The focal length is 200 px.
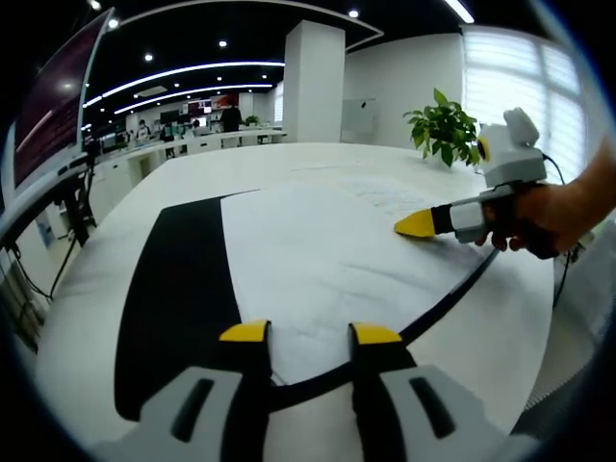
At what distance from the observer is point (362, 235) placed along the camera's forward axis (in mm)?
212

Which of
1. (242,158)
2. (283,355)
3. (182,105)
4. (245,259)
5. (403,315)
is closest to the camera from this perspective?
(283,355)

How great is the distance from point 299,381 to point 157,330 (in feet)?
0.350

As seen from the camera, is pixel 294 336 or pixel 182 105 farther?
pixel 182 105

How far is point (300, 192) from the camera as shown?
0.320m

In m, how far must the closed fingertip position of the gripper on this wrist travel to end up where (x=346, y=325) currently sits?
0.021

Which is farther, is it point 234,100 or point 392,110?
point 234,100

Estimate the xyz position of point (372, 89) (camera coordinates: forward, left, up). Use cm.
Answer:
(277.8, -107.6, 244.0)

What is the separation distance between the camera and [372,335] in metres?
0.090

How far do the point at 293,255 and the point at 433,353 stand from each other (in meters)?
0.144

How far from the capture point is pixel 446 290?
0.138 meters

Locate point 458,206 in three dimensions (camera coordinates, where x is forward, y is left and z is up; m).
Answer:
(0.143, -0.132, 0.021)

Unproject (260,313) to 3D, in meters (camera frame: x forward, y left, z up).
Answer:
(0.128, 0.034, -0.057)

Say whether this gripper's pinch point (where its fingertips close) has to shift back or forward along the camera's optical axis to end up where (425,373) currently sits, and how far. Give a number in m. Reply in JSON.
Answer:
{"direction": "back", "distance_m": 0.065}

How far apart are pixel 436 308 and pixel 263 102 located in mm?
7538

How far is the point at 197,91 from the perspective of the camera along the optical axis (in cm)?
469.2

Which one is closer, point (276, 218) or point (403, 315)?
point (403, 315)

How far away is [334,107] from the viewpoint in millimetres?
2626

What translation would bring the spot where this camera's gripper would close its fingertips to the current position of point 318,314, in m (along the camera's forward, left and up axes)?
(0.013, -0.002, 0.002)

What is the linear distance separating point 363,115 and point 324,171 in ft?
10.398

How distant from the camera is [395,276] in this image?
15.7 centimetres

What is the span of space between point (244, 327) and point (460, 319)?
159 millimetres

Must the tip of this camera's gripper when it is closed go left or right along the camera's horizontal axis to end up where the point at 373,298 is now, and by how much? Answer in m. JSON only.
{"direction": "right", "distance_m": 0.044}

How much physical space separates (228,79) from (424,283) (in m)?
7.253

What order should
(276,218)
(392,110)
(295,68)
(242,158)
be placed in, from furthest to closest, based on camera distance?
1. (392,110)
2. (295,68)
3. (242,158)
4. (276,218)

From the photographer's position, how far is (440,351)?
9.8 centimetres

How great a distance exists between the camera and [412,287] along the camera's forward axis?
14.5 centimetres
